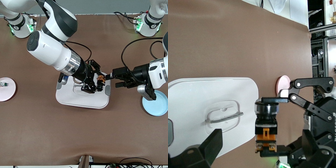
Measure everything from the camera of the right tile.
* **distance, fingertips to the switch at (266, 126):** 1.4 cm.
